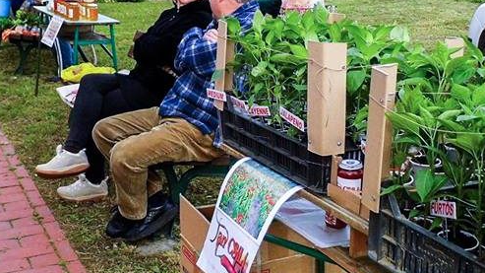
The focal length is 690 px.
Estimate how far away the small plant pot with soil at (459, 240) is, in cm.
177.2
